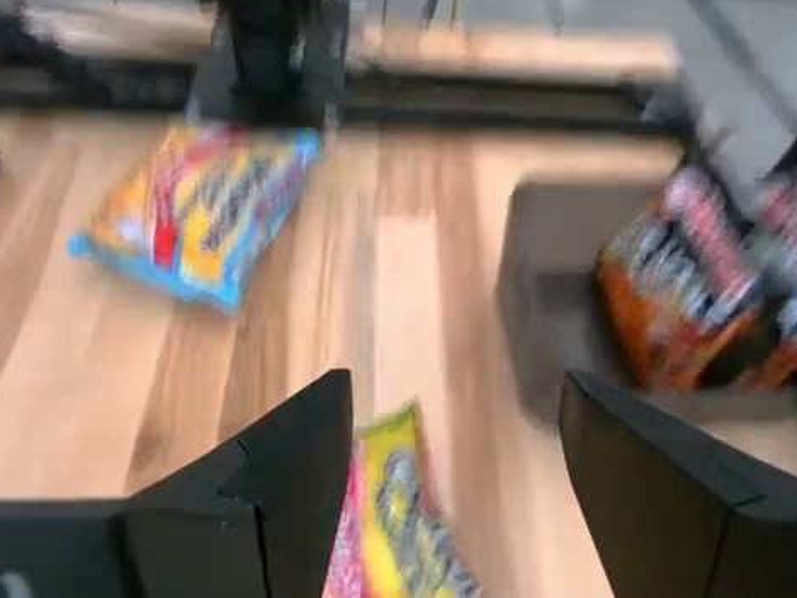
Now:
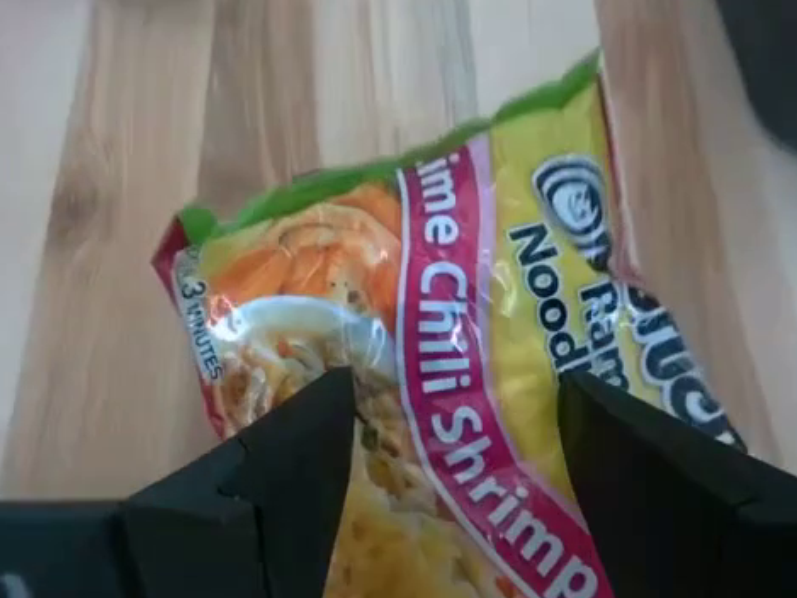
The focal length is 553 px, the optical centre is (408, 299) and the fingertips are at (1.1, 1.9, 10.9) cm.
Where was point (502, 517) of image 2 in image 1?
out of view
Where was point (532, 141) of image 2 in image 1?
[385, 441]
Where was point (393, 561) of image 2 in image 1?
out of view
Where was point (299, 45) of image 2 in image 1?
[280, 357]
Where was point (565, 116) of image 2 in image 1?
[396, 435]
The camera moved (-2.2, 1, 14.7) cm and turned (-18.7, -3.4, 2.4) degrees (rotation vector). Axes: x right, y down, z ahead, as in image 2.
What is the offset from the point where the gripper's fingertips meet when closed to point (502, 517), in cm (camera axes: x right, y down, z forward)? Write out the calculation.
Same point in image 1: out of view, so can't triangulate
Estimated depth ≈ 9.5 cm
Right of the camera = (x - centre x) × depth / focal length = (502 - 408) × 9.5 / 553 = 1.6 cm
Down from the camera = (y - centre y) × depth / focal length = (517 - 299) × 9.5 / 553 = 3.7 cm
From the fingertips = (right, down, depth) - fingertips = (1.6, 3.7, 9.5) - (1.1, 1.9, 10.9) = (0.5, 1.8, -1.4) cm
If I closed now, would that point be between the fingertips? maybe
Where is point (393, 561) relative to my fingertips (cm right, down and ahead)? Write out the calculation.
Same point in image 1: out of view, so can't triangulate
Estimated depth ≈ 9.3 cm
Right of the camera = (x - centre x) × depth / focal length = (393 - 408) × 9.3 / 553 = -0.3 cm
Down from the camera = (y - centre y) × depth / focal length = (561 - 299) × 9.3 / 553 = 4.4 cm
From the fingertips = (right, down, depth) - fingertips = (-0.3, 4.4, 9.3) - (1.1, 1.9, 10.9) = (-1.4, 2.5, -1.6) cm
If I closed now, would that point be between the fingertips? no
